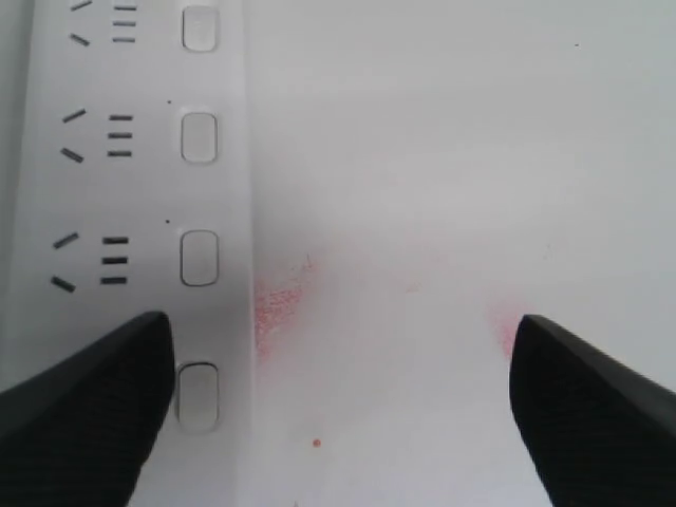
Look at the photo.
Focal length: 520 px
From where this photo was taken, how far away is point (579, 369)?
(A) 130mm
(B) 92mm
B
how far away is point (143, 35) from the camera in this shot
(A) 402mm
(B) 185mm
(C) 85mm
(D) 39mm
B
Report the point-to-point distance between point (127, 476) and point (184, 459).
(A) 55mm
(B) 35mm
A
